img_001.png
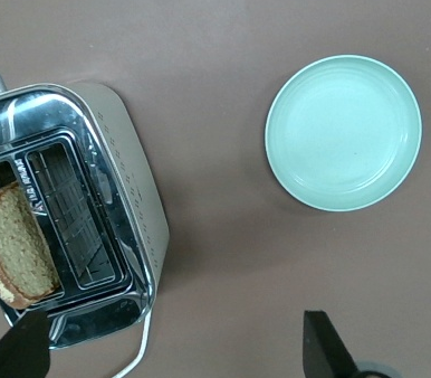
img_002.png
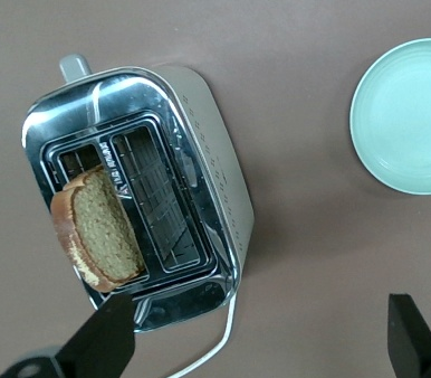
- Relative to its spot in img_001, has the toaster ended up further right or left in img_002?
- right
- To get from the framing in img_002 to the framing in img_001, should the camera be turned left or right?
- right
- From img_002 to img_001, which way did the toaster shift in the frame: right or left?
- left
